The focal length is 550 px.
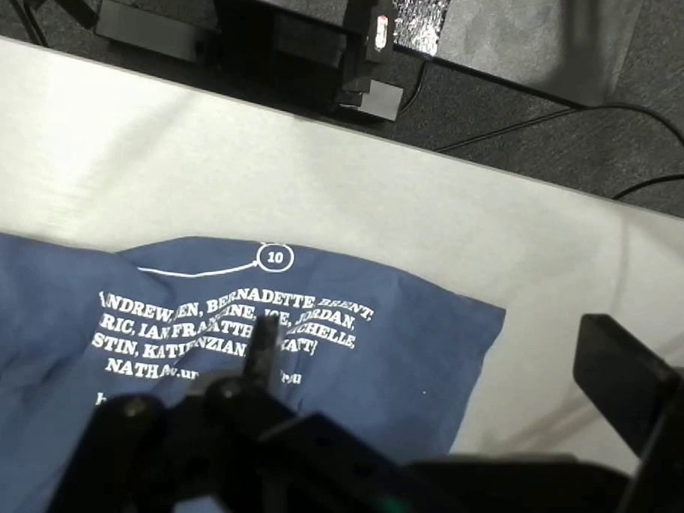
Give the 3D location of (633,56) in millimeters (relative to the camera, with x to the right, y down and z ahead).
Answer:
(593, -408, 1153)

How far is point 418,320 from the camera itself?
478 millimetres

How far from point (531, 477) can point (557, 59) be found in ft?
1.246

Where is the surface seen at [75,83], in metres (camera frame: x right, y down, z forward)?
(-0.208, -0.135, 0.422)

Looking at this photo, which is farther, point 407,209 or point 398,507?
point 407,209

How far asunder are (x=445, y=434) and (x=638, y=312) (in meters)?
0.207

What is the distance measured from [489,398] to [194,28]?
2.948 ft

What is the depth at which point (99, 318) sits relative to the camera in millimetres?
430

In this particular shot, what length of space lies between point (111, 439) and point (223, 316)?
361mm

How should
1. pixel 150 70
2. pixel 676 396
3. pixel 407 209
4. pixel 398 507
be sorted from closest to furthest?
pixel 398 507 → pixel 676 396 → pixel 407 209 → pixel 150 70

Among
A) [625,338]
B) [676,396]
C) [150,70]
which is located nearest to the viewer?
[676,396]

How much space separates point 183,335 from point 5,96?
0.758 feet

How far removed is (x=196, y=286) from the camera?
1.463 ft

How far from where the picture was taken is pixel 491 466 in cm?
9.6

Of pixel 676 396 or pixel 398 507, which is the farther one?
pixel 676 396

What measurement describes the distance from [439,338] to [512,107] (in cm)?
86.1

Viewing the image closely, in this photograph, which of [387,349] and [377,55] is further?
[387,349]

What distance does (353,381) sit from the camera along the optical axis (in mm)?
481

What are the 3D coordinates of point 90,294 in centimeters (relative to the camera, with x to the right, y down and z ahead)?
(-20.0, 3.0, 43.0)

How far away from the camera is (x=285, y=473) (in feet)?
0.297

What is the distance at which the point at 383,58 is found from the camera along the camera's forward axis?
14.72 inches

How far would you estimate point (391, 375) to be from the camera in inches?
19.02

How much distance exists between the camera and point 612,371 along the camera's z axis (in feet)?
0.464
